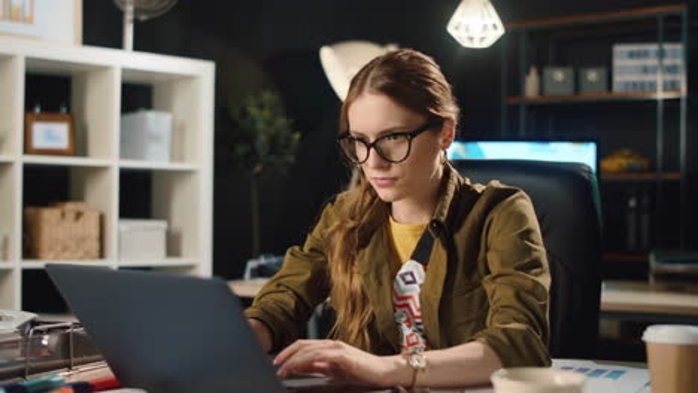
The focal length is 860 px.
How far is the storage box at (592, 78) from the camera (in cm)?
529.3
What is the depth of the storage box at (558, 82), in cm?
536.3
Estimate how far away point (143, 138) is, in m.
3.631
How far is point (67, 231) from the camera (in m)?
3.331
